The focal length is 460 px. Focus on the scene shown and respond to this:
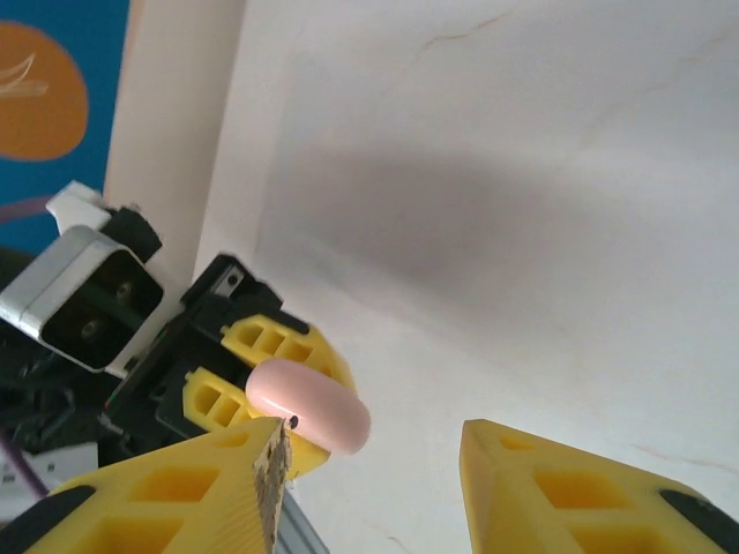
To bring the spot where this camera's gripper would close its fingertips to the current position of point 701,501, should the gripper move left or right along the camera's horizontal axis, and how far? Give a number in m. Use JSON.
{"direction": "right", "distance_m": 0.044}

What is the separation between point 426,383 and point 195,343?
16.0 centimetres

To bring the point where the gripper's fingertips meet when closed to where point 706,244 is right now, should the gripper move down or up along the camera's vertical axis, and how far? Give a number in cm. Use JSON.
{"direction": "up", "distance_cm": 4.8}

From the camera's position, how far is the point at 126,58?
622 millimetres

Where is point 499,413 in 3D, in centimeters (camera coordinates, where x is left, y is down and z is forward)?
(-7.6, 7.9, 26.1)

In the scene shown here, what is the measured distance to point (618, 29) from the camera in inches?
8.91

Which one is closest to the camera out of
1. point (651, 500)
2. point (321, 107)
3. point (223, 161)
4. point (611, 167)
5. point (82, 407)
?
point (651, 500)

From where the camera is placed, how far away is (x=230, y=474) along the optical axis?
0.067 metres

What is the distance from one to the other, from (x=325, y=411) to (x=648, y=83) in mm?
210

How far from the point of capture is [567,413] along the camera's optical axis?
0.754ft

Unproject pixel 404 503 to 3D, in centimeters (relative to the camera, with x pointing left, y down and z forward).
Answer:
(-2.6, 15.7, 31.2)

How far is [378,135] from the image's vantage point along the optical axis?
0.370 m

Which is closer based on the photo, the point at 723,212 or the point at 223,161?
the point at 723,212

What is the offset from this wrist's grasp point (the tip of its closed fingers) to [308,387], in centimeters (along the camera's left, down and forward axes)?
(2.1, 0.3, 5.7)

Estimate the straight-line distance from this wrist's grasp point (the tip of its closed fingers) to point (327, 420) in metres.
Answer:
0.060

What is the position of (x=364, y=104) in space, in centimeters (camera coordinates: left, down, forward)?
(0.3, -14.9, 39.0)

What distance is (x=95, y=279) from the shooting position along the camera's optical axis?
0.157 m

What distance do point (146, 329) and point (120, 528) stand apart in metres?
0.167

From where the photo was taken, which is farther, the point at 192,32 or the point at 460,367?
the point at 192,32

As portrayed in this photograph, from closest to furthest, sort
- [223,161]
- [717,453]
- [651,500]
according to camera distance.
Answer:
[651,500]
[717,453]
[223,161]

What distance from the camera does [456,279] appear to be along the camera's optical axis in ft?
0.964

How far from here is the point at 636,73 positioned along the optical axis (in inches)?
8.57

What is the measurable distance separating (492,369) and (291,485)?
0.853ft

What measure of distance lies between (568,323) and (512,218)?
0.069m

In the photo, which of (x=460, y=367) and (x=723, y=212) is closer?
(x=723, y=212)

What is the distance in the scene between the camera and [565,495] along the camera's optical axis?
71 millimetres

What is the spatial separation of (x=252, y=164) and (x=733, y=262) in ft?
1.625
